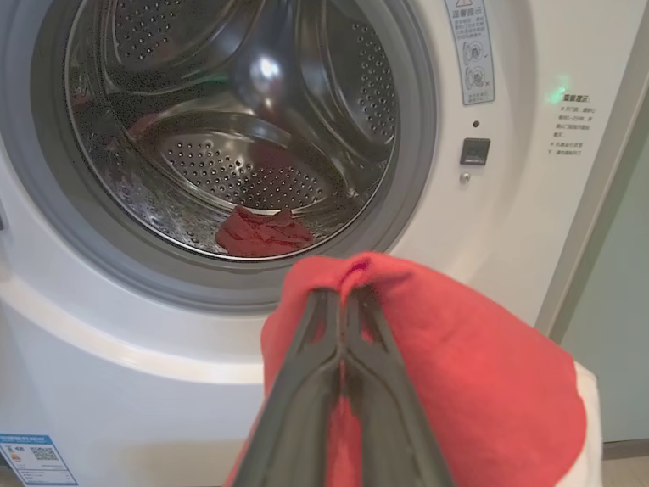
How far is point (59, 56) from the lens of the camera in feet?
1.05

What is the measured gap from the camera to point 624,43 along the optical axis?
0.28m

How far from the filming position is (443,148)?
0.34 metres

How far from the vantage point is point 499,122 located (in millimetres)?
323

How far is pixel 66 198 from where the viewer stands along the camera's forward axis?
1.171ft

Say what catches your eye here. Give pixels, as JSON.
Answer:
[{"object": "garment", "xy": [477, 406]}]

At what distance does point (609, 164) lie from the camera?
0.33 m

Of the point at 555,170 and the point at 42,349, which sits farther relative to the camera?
the point at 42,349

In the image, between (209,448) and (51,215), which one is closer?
(51,215)

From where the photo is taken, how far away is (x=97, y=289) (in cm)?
40.6

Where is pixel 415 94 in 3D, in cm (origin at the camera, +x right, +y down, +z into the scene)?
(6.8, -11.2, 31.0)

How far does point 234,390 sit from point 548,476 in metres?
0.41

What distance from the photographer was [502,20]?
11.04 inches

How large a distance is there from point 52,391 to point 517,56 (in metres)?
0.55

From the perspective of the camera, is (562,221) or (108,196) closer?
(562,221)

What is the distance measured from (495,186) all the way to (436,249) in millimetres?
79

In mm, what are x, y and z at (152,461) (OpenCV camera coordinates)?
(-215, 274, 531)

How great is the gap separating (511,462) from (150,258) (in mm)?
384
